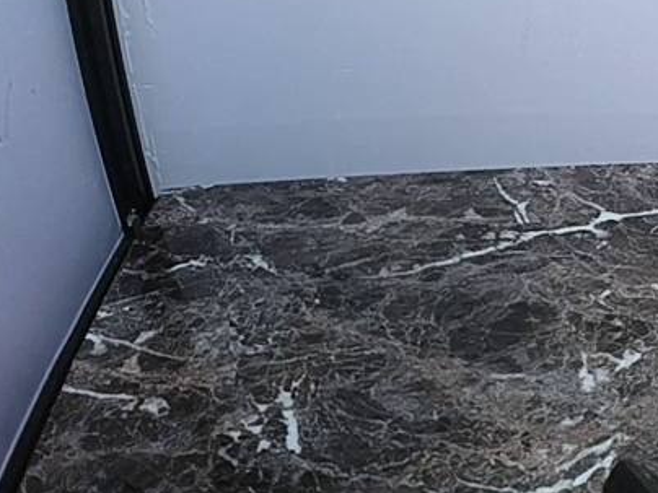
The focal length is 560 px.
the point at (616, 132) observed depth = 46.2 centimeters
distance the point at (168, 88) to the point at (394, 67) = 19.5 centimeters
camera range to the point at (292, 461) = 23.9 centimeters
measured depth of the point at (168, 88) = 45.9 centimeters
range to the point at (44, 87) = 37.0 centimeters
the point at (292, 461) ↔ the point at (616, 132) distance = 41.1 centimeters
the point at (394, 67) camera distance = 44.3 centimeters
